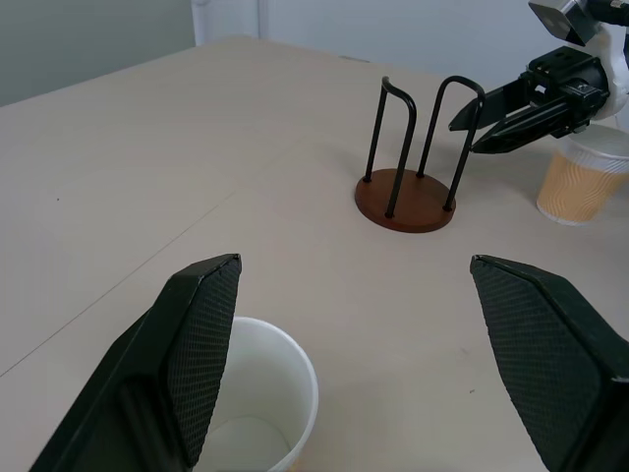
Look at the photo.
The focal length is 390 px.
distance camera to the point at (201,419) (mm):
74
the point at (194,39) vs the point at (157,319) nearer:
point at (157,319)
the point at (202,305) to the point at (132,340) dist (mm):
15
measured distance the point at (194,39) to the point at (201,419) (mm):
1053
